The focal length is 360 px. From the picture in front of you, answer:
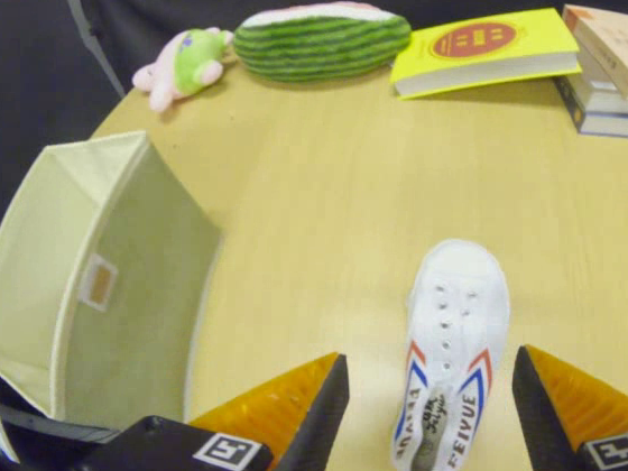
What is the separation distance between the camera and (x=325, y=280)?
14.24 inches

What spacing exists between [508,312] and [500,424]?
0.383 feet

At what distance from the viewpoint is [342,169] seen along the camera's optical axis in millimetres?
439

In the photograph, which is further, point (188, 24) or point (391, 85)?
point (188, 24)

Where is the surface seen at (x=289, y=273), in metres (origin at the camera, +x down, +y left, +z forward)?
(0.045, 0.026, 0.379)

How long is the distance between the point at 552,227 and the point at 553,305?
0.103 m

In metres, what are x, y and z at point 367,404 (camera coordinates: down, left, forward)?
(0.170, -0.035, 0.284)

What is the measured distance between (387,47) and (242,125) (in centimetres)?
26.4

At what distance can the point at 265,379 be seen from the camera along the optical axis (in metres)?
0.322

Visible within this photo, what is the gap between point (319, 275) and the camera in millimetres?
368

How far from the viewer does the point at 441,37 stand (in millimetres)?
471

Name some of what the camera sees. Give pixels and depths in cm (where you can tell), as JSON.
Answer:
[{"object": "round wooden table", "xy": [617, 242], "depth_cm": 28.4}, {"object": "watermelon-shaped cushion", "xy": [321, 42], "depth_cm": 45.8}, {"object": "white canvas shoe", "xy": [451, 354], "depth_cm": 24.4}, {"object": "pale fabric storage box", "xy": [90, 276]}, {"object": "yellow book", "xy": [482, 52], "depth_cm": 39.1}]

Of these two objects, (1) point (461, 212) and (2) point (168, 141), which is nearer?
(1) point (461, 212)

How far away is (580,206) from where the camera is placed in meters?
0.321

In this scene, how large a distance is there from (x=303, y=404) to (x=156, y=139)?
626mm

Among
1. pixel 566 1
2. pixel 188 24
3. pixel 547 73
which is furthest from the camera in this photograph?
pixel 188 24

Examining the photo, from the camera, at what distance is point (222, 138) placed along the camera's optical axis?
54.2 cm

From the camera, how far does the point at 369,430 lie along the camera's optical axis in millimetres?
270
